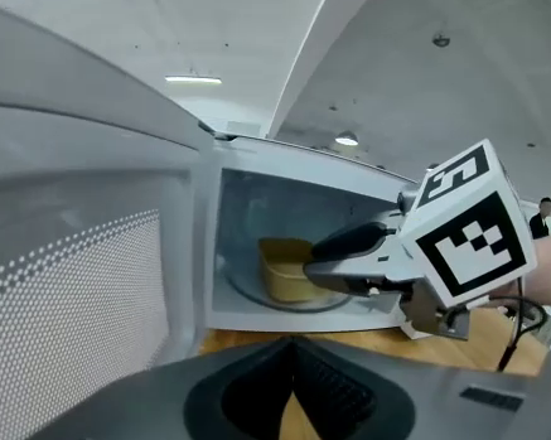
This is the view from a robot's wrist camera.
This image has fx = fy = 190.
Please determine whether the spot at [188, 291] is closer to the camera than the spot at [313, 274]. True or false?
True
Checking: how far is the spot at [351, 86] from the spot at [257, 133]? I need it in centimeters. A rough figure will do. Reply in plain English.
That's roughly 230 cm.
The spot at [257, 133]: less than 200 cm from camera? True or false?
False
